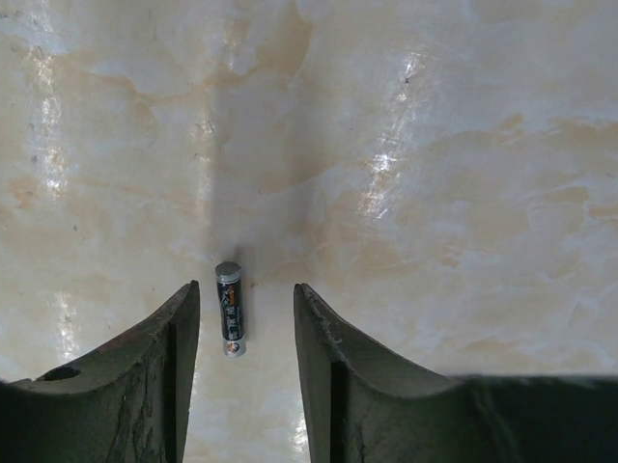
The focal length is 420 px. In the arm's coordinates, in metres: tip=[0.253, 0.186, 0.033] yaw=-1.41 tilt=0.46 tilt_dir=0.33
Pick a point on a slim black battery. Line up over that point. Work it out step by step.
Slim black battery: pixel (230, 272)
Where the gripper would land: (251, 264)
Error right in the picture ≈ -0.008 m
Error up in the picture ≈ -0.001 m
Picture right, in the arm's axes = (cos(yaw), sin(yaw)) = (cos(-1.41), sin(-1.41)) = (0.160, -0.987)
Picture up, in the arm's axes = (-sin(yaw), cos(yaw)) = (0.987, 0.160)
Move = error right × picture right + error up × picture up = -0.008 × (0.160, -0.987) + (-0.001) × (0.987, 0.160) = (-0.002, 0.008) m
New position = tip + move = (0.253, 0.186) + (-0.002, 0.008) = (0.251, 0.194) m
Distance to move = √((-0.002)² + 0.008²) = 0.008 m
Lined up before the move (within 0.02 m)? 0.008 < 0.02, so yes
